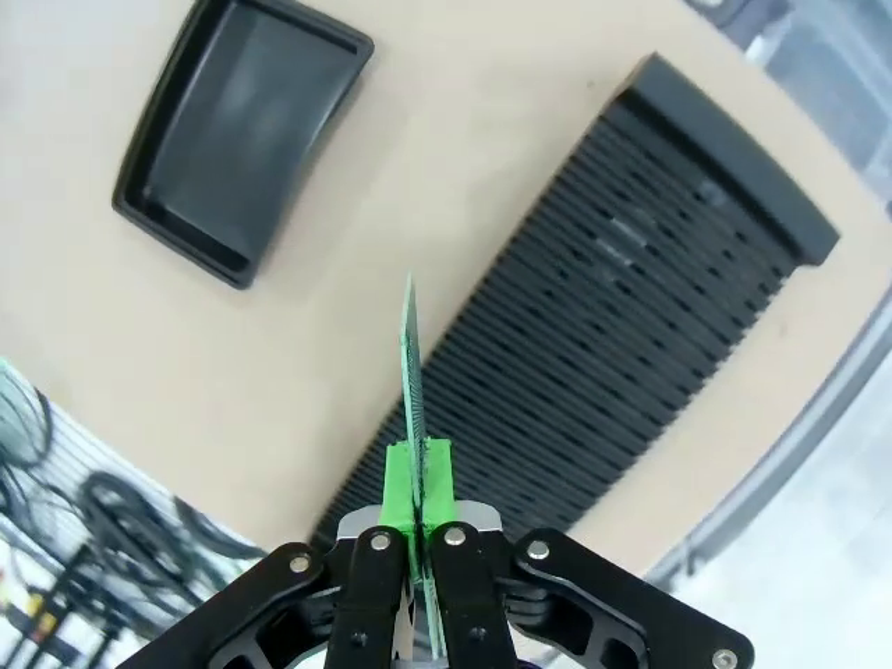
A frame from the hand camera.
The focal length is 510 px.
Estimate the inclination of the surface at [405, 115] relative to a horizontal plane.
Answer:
Roughly 0°
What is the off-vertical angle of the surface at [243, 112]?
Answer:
Roughly 90°
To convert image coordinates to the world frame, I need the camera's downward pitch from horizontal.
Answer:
Roughly 69°
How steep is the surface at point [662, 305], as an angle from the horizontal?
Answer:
Roughly 2°
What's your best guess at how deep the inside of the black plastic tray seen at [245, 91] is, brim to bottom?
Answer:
Roughly 0.03 m
